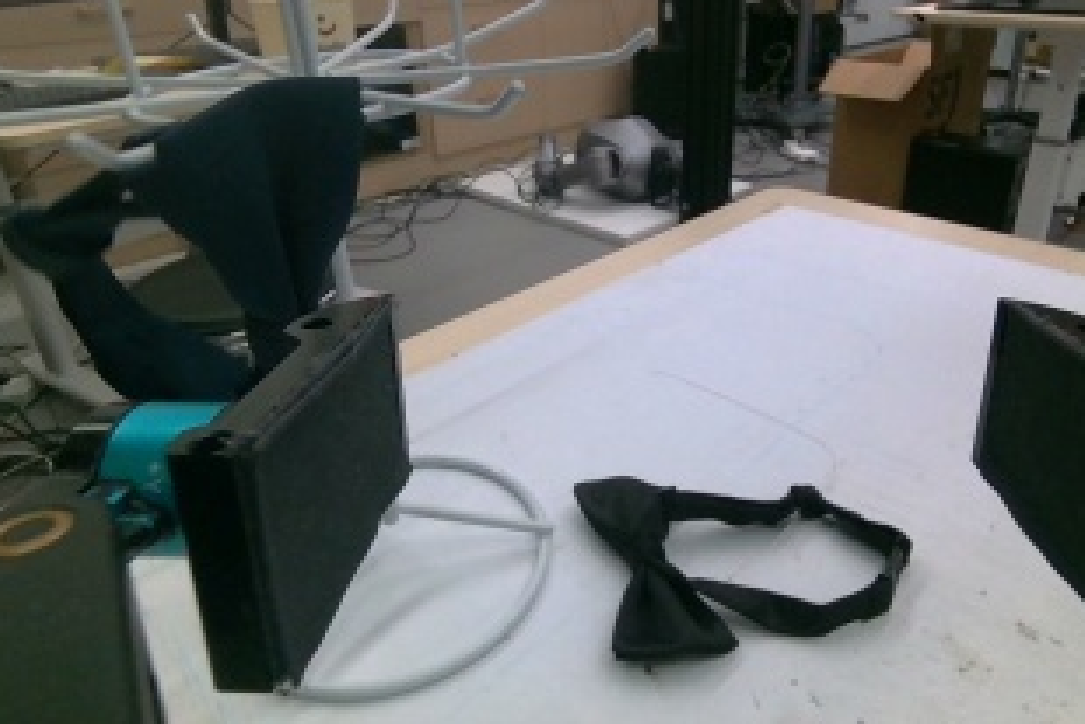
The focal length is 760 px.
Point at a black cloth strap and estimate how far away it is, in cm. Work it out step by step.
Position in the image: (670, 627)
Edges: (631, 568), (901, 568)
Size in the image = 901 − 631 = 270 px
True size ≈ 10.7 cm
Distance from the camera = focal length × true size / size in the image = 760 × 10.7 / 270 = 30.1 cm
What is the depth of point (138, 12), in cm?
209.5
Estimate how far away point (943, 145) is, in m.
2.13
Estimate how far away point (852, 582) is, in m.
0.31
